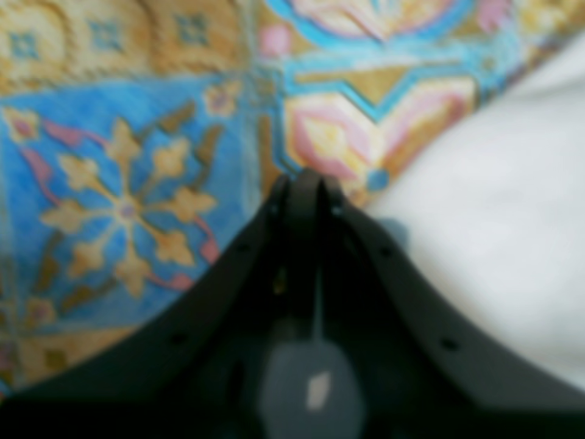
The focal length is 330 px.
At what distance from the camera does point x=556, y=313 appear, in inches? 4.4 in.
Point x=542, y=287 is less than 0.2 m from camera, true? Yes.
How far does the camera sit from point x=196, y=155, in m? 0.115 m.
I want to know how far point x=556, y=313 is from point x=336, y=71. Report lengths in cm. 11.4 cm.
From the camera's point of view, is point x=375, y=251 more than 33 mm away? Yes.
